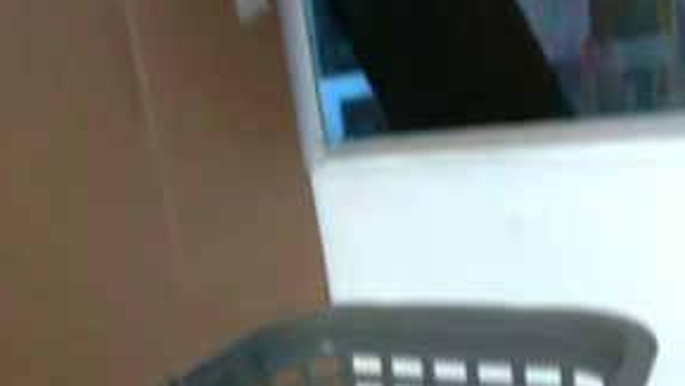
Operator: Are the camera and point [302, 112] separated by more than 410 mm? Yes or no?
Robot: Yes
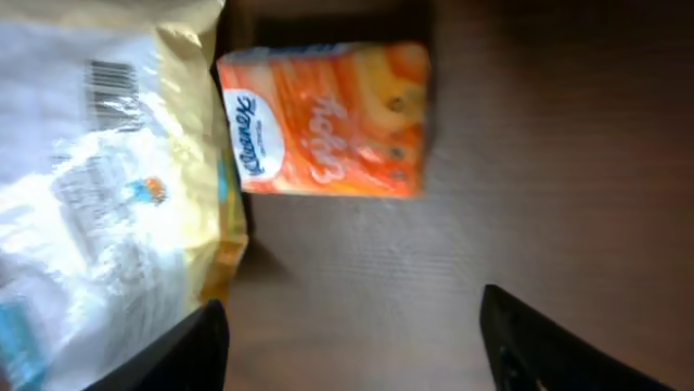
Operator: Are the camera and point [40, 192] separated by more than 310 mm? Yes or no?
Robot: No
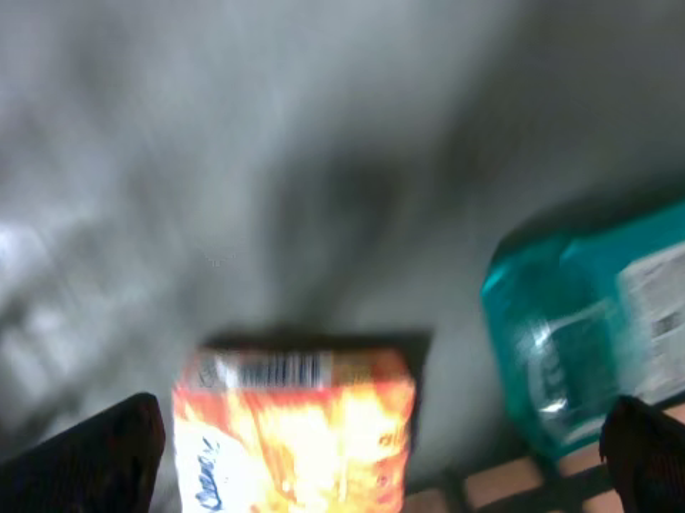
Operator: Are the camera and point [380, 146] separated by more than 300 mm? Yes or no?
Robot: No
